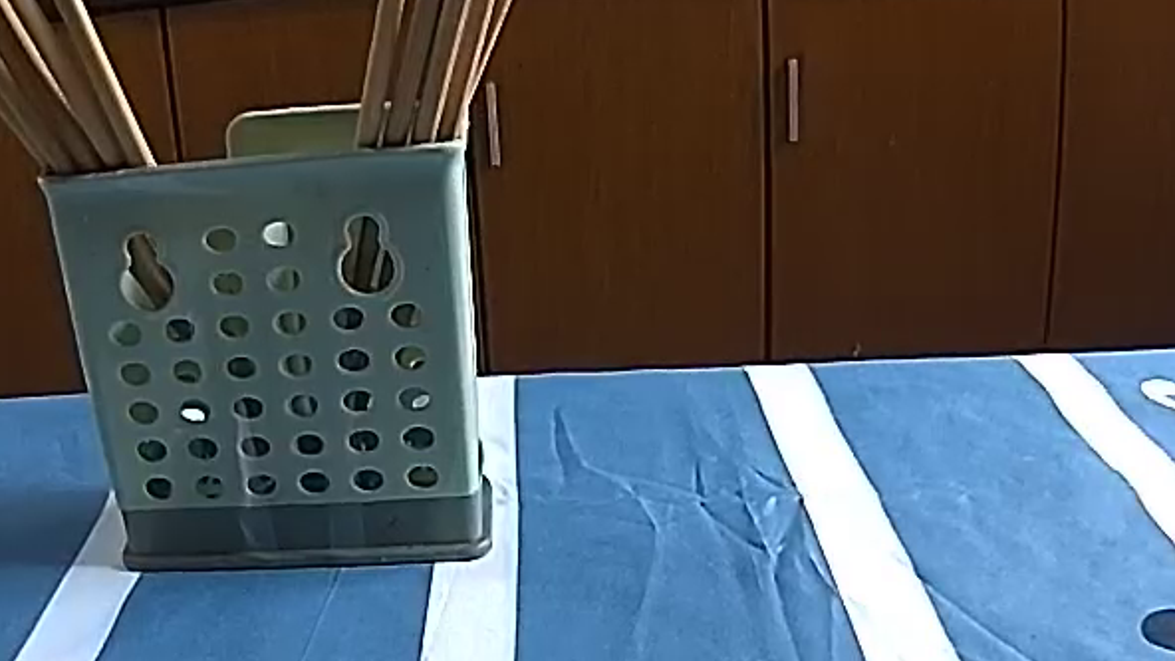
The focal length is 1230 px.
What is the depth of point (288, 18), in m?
1.47
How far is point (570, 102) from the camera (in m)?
1.51
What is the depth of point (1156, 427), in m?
0.47
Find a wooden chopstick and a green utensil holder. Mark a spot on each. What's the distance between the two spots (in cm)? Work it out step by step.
Wooden chopstick: pixel (374, 106), depth ≈ 34.8 cm
Green utensil holder: pixel (274, 312), depth ≈ 37.7 cm
Difference across the image ≈ 6.7 cm
Depth difference = 37.7 - 34.8 = 2.9 cm
Straight-line distance = sqrt(difference across the image^2 + depth difference^2) = sqrt(6.7^2 + 2.9^2) = 7.3 cm
